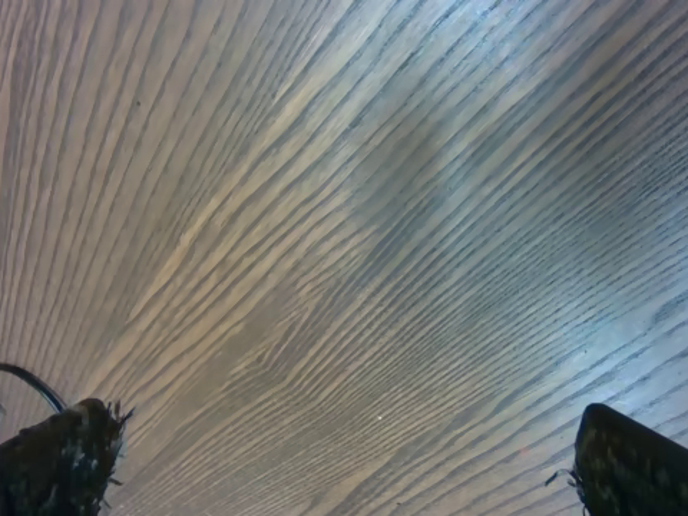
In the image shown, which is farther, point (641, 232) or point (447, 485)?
point (447, 485)

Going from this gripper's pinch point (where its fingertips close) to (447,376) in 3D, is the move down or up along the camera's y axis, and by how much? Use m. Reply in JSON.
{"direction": "down", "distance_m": 0.023}

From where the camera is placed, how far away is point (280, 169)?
209 mm

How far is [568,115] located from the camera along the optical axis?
16.0cm

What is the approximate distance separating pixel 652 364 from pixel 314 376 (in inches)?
6.28

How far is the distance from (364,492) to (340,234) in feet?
0.55

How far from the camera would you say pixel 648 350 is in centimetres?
18.5

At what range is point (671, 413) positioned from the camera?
0.19 metres

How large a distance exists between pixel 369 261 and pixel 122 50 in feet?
0.48

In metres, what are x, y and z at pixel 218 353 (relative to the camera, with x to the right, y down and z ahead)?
(-0.073, 0.056, 0.274)

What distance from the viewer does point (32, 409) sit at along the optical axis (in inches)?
15.00

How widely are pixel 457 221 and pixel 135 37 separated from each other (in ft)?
0.54

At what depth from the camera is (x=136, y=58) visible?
8.30 inches

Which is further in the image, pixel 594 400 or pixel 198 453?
pixel 198 453

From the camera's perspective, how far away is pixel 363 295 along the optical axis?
222 millimetres

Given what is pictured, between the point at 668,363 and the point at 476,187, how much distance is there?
0.348ft

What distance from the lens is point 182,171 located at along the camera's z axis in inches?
8.99

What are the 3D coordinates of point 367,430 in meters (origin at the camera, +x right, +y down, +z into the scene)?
(0.013, 0.096, 0.259)

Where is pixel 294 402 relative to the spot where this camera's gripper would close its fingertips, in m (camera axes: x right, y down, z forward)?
(-0.030, 0.049, 0.175)

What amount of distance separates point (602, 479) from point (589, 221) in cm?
11.2

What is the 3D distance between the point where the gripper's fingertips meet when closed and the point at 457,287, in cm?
12.0

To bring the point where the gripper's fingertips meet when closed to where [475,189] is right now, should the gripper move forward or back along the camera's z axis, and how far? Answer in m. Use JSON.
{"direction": "forward", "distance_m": 0.088}

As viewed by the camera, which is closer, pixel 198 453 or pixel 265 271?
pixel 265 271

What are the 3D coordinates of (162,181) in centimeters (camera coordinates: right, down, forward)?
(-9.1, -3.9, 23.5)

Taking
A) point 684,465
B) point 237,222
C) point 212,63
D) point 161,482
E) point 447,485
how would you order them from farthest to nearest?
1. point 161,482
2. point 447,485
3. point 237,222
4. point 212,63
5. point 684,465

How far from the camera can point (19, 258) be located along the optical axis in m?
0.30

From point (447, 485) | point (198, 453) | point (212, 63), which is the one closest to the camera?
point (212, 63)
